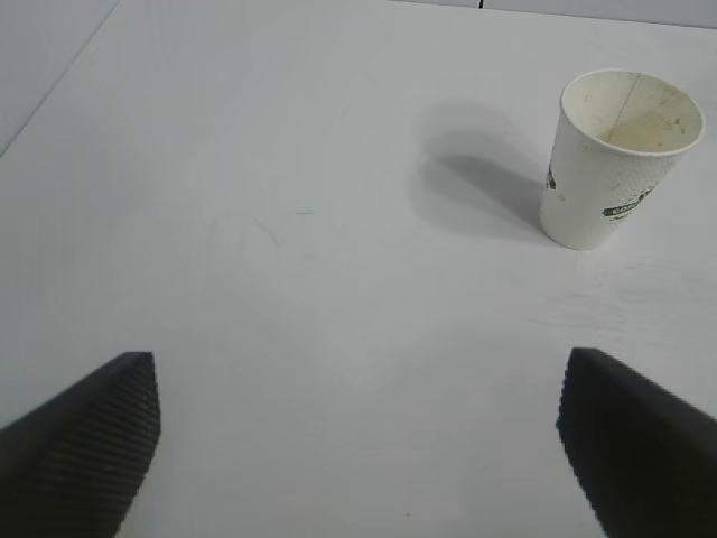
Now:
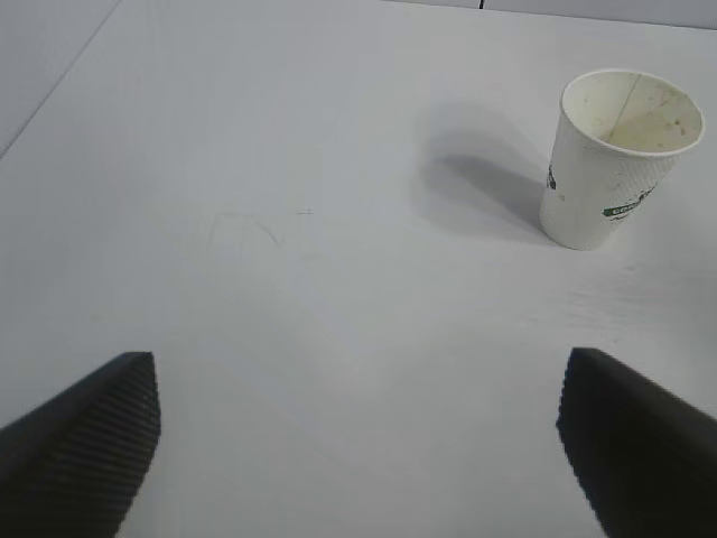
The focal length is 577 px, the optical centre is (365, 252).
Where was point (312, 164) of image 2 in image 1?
[311, 164]
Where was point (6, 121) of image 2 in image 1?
[6, 121]
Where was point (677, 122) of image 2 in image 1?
[676, 122]
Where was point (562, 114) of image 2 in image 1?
[562, 114]
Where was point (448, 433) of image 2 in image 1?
[447, 433]
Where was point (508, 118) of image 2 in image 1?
[508, 118]
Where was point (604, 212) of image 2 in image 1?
[604, 212]
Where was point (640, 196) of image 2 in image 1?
[640, 196]
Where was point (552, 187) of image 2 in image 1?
[552, 187]
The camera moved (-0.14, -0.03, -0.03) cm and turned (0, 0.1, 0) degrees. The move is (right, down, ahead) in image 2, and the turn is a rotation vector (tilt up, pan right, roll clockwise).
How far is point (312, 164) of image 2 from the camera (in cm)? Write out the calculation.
In image 1: (311, 164)
Lens distortion: small
Corrected for the turn = (311, 164) rotated by (0, -0.1, 0) degrees = (310, 164)
Shift in x = 310 − 312 = -2 px, too small to triangulate
Depth ≈ 50.5 cm
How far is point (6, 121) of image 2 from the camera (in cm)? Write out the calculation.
In image 1: (6, 121)
Lens distortion: small
Corrected for the turn = (6, 121) rotated by (0, -0.1, 0) degrees = (5, 121)
Shift in x = 5 − 6 = -1 px, too small to triangulate
Depth ≈ 51.7 cm
